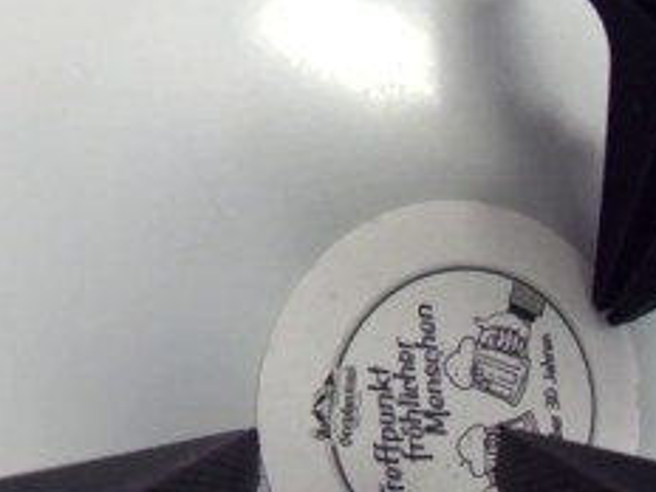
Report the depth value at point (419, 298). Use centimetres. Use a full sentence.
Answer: The camera is separated from point (419, 298) by 15.1 centimetres.
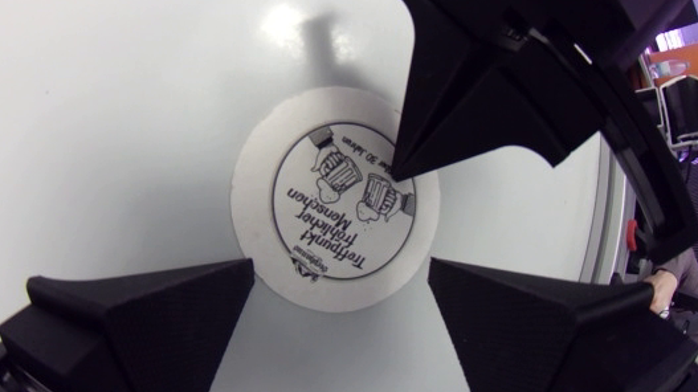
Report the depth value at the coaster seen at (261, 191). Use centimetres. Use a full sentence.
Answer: The camera is separated from the coaster seen at (261, 191) by 11.7 centimetres.
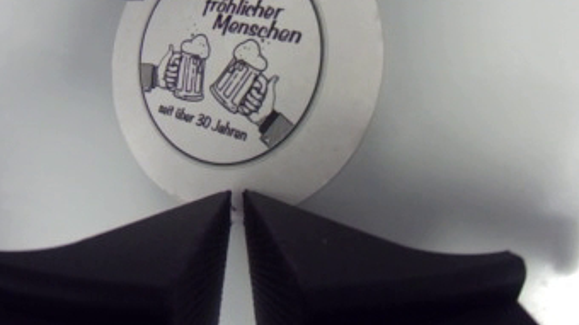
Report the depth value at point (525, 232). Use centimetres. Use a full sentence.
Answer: The camera is separated from point (525, 232) by 8.9 centimetres.
